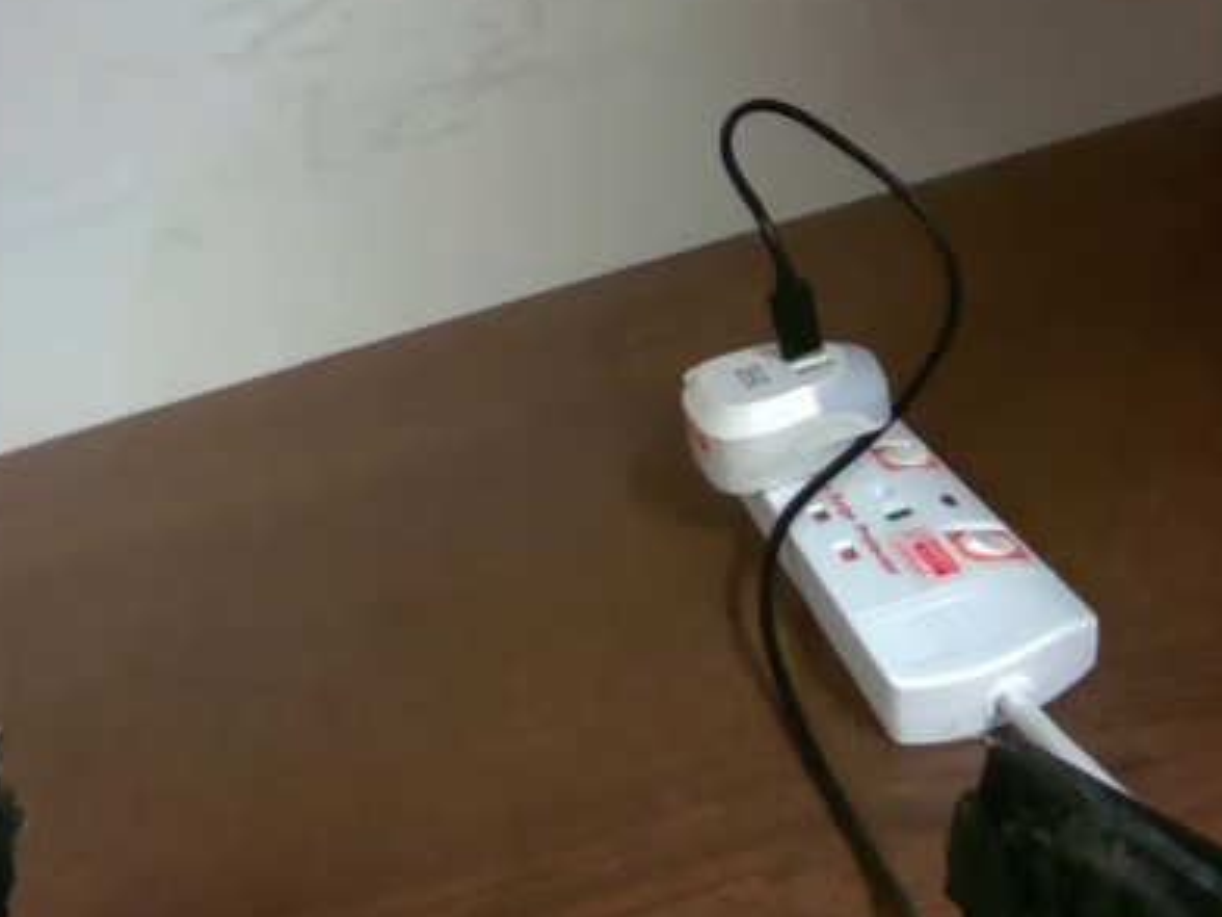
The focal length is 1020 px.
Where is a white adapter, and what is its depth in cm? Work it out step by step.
Pixel: (774, 413)
Endpoints: (689, 435), (887, 388)
Apparent size = sqrt((887 - 689)^2 + (435 - 388)^2) = 204 px
True size: about 7.1 cm
Depth = focal length * true size / apparent size = 1020 * 7.1 / 204 = 35.5 cm
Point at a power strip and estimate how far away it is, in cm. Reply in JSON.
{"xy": [961, 631], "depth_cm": 28.7}
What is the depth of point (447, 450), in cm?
49.7
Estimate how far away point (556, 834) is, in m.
0.29
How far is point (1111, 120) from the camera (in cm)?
63.8
